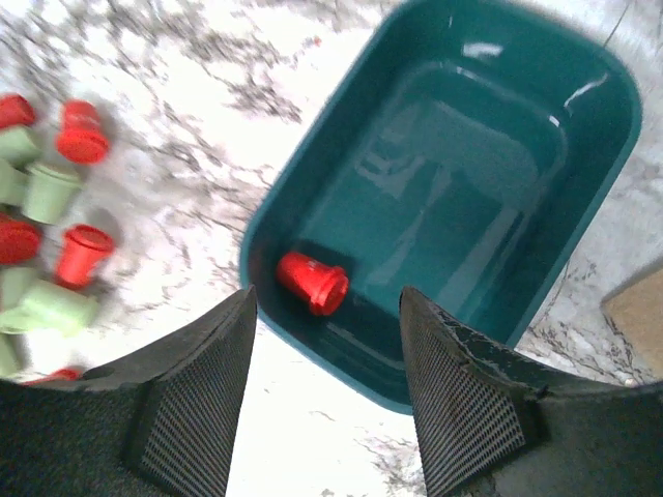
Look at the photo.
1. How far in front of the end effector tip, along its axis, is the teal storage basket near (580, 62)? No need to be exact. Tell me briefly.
Approximately 163 millimeters.
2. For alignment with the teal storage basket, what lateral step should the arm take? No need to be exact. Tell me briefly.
Something like 156 millimeters to the right.
